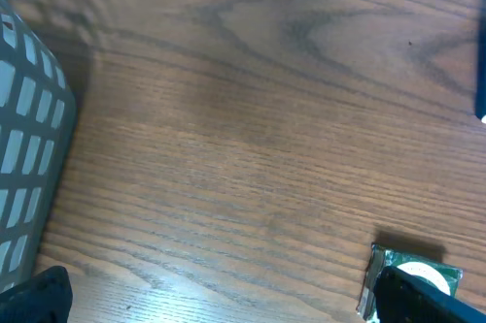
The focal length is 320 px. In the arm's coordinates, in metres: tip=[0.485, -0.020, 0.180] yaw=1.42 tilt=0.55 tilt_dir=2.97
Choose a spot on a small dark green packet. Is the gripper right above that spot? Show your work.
Small dark green packet: at (441, 274)
Spot straight below the gripper: (217, 231)
Offset right in the picture ≈ 0.178 m
Offset up in the picture ≈ -0.031 m
Picture right, in the arm's axes = (cos(yaw), sin(yaw)) = (cos(1.42), sin(1.42)) = (0.150, 0.989)
Picture up, in the arm's axes = (-sin(yaw), cos(yaw)) = (-0.989, 0.150)
Move = offset right * picture right + offset up * picture up = 0.178 * (0.150, 0.989) + (-0.031) * (-0.989, 0.150) = (0.057, 0.171) m
Goal = tip + move = (0.485, -0.020) + (0.057, 0.171) = (0.542, 0.151) m
Distance to move = sqrt(0.057^2 + 0.171^2) = 0.180 m
Lined up (within 0.02 m)? 0.180 >= 0.02, so no
